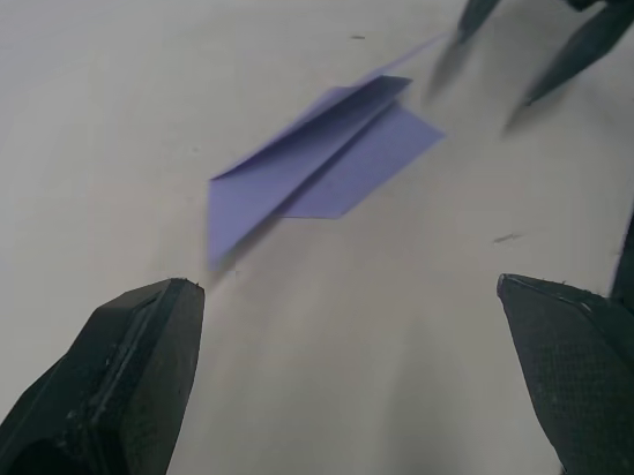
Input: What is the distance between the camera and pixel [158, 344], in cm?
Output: 7.0
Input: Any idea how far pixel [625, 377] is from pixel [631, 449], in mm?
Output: 9
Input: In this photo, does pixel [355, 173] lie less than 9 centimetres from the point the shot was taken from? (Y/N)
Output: N
